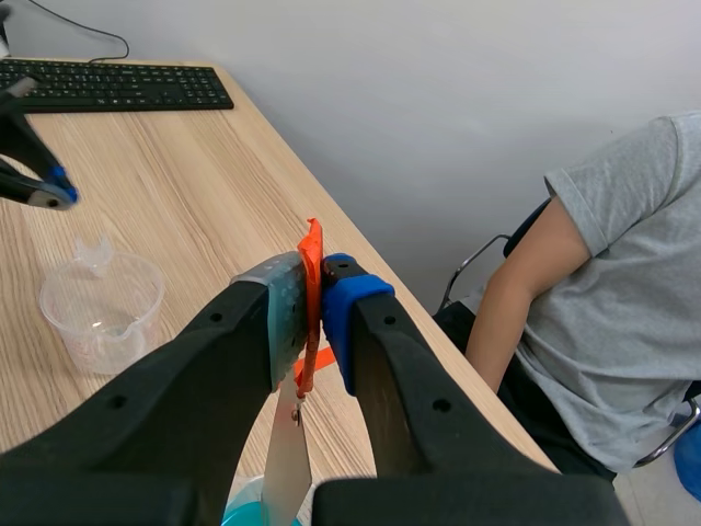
How far is it from the orange ribbon at <310, 273> over to the keyboard at <110, 84> (cm)? Roughly is fine.
Answer:
72 cm
If I'm looking through this camera, how far away is the orange ribbon at <310, 273> (cm)? Roughly is fine.
Answer:
12 cm
How far away from the viewer does the keyboard at <110, 84> sit (cm)? Roughly is fine.
Answer:
66 cm
In this picture, how far from the camera is the spot at <439, 341> (cm)? Roughly is fine.
Answer:
56 cm
